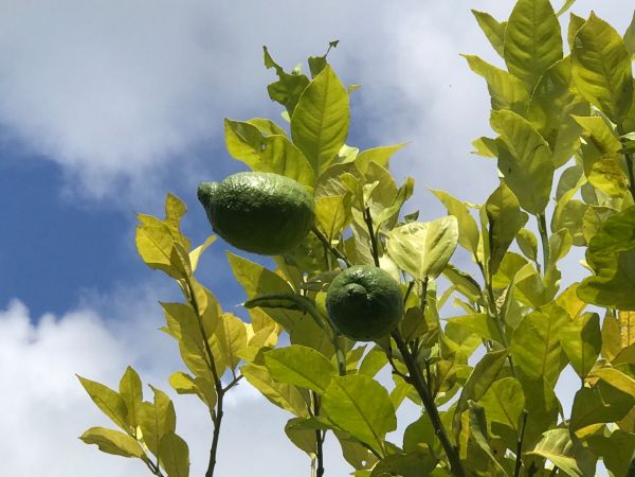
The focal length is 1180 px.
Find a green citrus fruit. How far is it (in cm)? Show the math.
Location: (258, 211)
Opposite edges: (199, 199), (312, 222)
Size in the image = sqrt((312 - 199)^2 + (222 - 199)^2) = 115 px
Actual size ≈ 8.9 cm
Distance from the camera = focal length * actual size / size in the image = 1180 * 8.9 / 115 = 91.3 cm
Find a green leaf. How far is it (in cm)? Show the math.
Location: (602, 68)
Opposite edges: (588, 17), (617, 122)
Size in the image = sqrt((617 - 588)^2 + (122 - 17)^2) = 109 px
Actual size ≈ 9.1 cm
Distance from the camera = focal length * actual size / size in the image = 1180 * 9.1 / 109 = 98.5 cm
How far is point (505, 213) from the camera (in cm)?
100.7
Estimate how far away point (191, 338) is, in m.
1.16
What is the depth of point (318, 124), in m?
1.01
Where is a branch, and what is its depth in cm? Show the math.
Location: (372, 235)
Opposite edges: (366, 207), (378, 266)
Size in the image = sqrt((378 - 366)^2 + (266 - 207)^2) = 60 px
Actual size ≈ 5.0 cm
Distance from the camera = focal length * actual size / size in the image = 1180 * 5.0 / 60 = 98.3 cm
